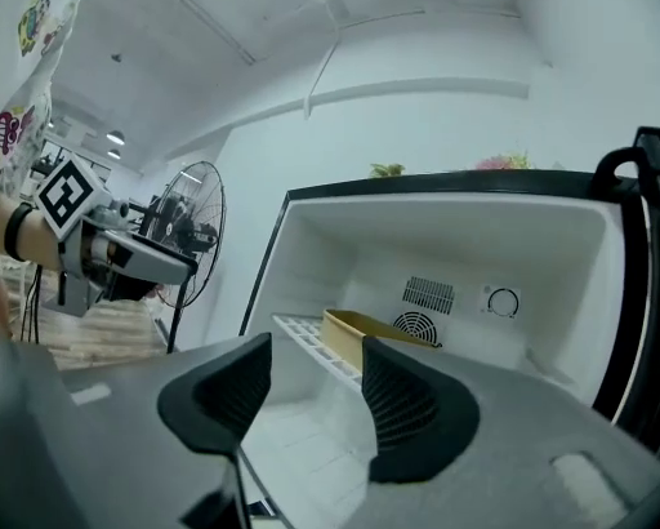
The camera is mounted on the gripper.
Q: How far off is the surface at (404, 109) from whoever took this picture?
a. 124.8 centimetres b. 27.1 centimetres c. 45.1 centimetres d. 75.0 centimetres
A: d.
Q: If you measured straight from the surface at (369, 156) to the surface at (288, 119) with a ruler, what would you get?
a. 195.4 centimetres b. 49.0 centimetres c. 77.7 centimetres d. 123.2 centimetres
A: c.
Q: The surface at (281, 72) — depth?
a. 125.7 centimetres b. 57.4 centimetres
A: a.
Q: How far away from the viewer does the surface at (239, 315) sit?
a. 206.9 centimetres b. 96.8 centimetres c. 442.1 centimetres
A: b.
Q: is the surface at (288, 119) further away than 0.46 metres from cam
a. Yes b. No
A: a.
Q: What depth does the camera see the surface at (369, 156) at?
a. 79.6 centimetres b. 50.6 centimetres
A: a.
